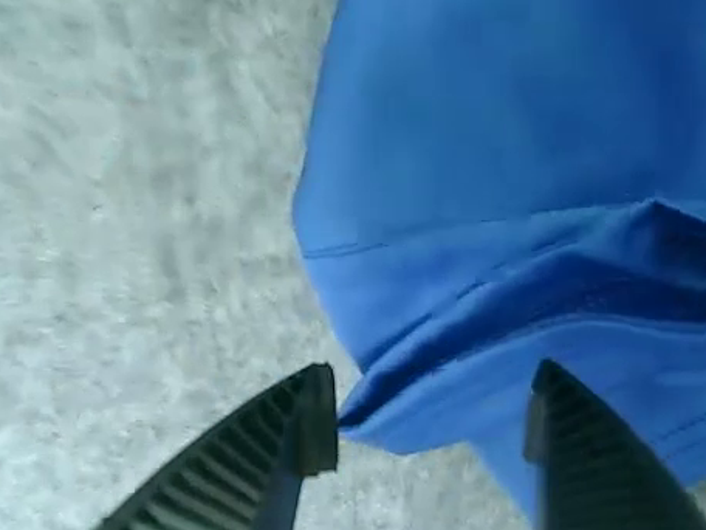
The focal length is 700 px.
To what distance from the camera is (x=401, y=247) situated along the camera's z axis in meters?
0.16

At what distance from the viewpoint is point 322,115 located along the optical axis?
0.16m

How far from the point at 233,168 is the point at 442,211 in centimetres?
5.3

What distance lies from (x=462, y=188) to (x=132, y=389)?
0.10 meters

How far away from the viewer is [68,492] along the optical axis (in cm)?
20.1

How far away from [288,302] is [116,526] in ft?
0.32

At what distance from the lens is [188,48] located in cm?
16.7

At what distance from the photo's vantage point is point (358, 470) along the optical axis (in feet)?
0.63

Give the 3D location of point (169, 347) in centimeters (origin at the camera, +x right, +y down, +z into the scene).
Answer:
(-4.9, 2.2, 18.8)

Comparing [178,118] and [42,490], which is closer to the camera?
[178,118]

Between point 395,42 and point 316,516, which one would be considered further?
point 316,516

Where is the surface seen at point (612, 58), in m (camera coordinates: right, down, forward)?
(0.056, -0.045, 0.151)

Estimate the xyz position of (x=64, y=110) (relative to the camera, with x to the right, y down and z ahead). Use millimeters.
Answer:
(-70, -37, 173)

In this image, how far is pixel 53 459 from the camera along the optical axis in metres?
0.20

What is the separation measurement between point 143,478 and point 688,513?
154 millimetres

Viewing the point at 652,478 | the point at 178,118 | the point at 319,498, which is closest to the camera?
the point at 652,478

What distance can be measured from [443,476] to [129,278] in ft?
0.33

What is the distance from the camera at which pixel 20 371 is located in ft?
0.63

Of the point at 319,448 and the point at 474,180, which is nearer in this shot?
the point at 319,448

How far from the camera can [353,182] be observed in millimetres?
159

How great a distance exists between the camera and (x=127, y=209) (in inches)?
7.02

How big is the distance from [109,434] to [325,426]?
0.325 ft

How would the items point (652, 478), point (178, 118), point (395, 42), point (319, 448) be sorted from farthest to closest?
point (178, 118) > point (395, 42) > point (319, 448) > point (652, 478)
